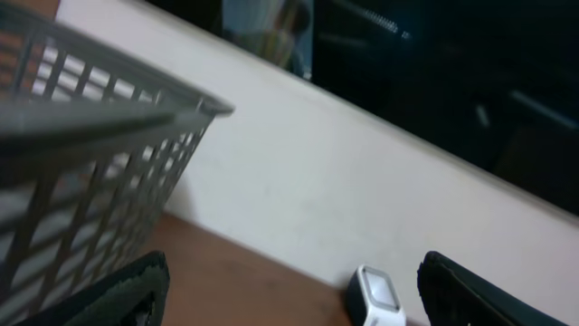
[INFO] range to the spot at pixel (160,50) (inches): 23
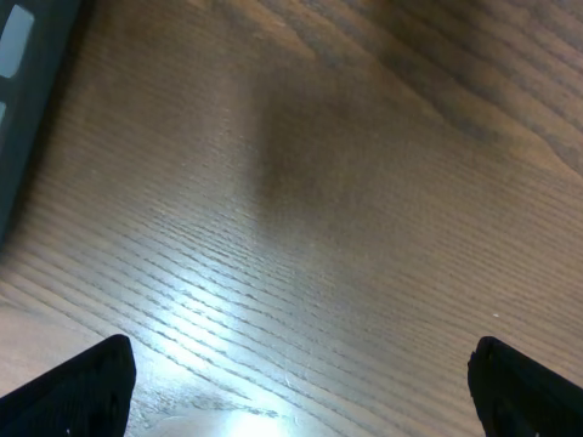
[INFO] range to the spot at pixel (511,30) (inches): 8
